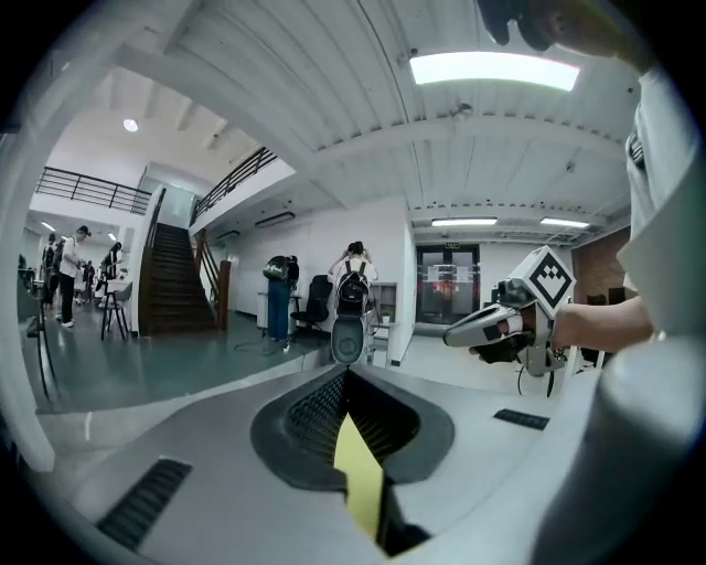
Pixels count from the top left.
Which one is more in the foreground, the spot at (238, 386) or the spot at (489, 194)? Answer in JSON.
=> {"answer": "spot at (238, 386)"}
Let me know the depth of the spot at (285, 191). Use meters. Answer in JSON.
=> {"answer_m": 2.74}
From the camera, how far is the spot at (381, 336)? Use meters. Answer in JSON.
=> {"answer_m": 2.23}
